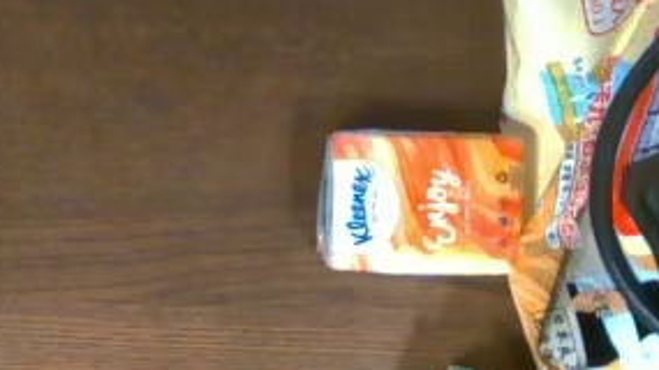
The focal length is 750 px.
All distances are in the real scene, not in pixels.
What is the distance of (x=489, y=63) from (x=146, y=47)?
144 mm

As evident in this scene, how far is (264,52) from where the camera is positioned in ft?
1.049

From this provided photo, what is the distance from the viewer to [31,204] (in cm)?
30.0

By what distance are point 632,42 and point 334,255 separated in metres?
0.131

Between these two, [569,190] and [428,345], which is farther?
[428,345]

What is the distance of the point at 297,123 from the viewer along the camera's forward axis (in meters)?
0.320

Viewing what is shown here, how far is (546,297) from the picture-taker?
0.302m

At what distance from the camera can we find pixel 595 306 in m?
0.292

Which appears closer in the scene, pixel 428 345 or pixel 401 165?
pixel 401 165

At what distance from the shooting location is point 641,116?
0.958ft

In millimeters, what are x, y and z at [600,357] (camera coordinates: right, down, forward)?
(96, 63, 288)

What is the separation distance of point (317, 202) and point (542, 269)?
0.090 m

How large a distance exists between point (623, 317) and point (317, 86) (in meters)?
0.146

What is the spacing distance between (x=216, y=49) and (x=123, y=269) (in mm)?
100

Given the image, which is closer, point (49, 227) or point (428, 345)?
point (49, 227)

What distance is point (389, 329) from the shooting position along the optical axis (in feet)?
1.048

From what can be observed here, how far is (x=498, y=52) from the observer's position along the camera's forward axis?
334 millimetres

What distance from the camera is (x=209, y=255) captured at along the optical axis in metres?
0.310

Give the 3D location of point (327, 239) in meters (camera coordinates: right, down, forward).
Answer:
(-0.002, 0.021, 0.294)

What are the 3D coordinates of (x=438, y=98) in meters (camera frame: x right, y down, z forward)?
(0.044, -0.036, 0.329)

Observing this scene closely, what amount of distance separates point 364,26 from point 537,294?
0.424ft
